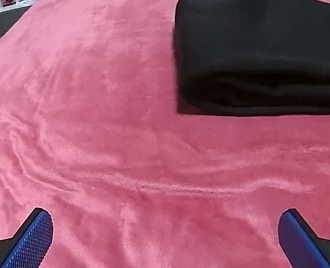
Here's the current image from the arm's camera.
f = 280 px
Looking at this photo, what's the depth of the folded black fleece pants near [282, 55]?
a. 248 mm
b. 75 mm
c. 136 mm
a
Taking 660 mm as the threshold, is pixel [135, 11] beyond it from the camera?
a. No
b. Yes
a
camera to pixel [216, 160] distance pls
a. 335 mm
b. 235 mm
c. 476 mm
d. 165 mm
b
